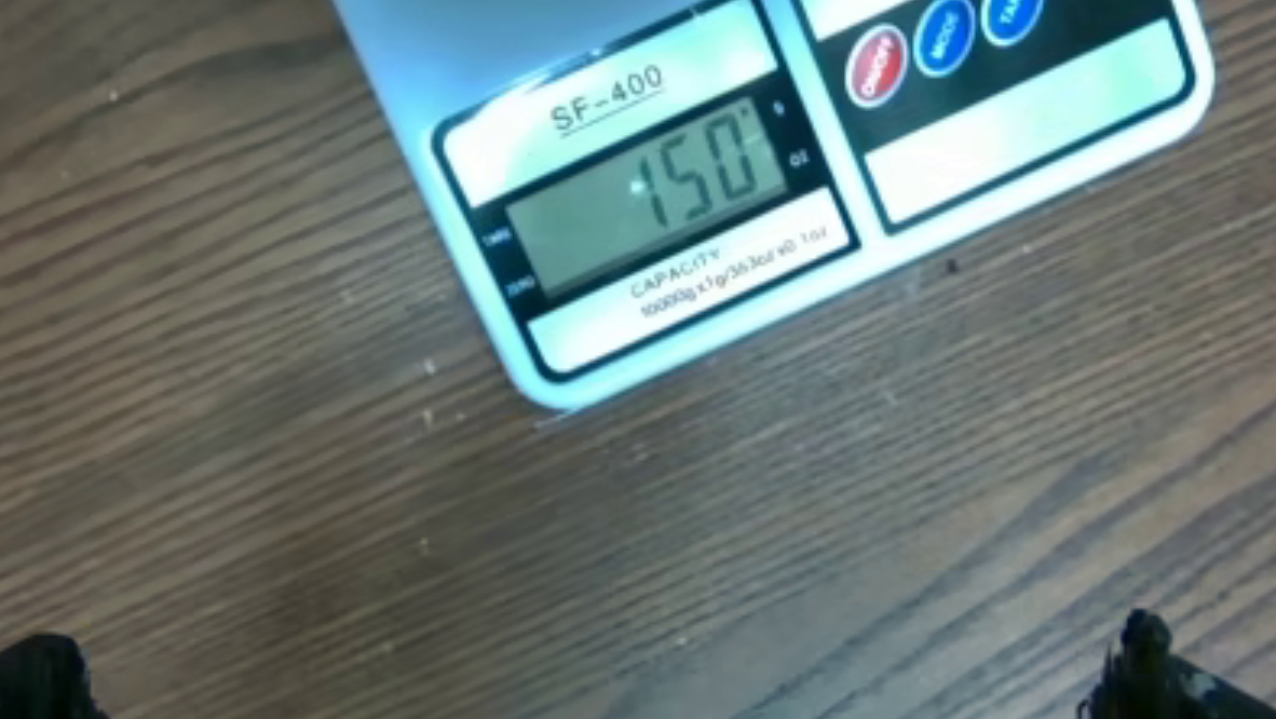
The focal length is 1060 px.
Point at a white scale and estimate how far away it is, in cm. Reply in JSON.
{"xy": [733, 92], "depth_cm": 20.3}
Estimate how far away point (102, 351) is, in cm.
22.4
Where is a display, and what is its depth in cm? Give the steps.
Position in the image: (678, 182)
Edges: (525, 249), (768, 142)
Apparent size = √((768 − 525)² + (249 − 142)²) = 266 px
Physical size ≈ 5.2 cm
Depth = focal length × physical size / apparent size = 1060 × 5.2 / 266 = 20.7 cm
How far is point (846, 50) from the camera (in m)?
0.203
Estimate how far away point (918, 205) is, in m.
0.208
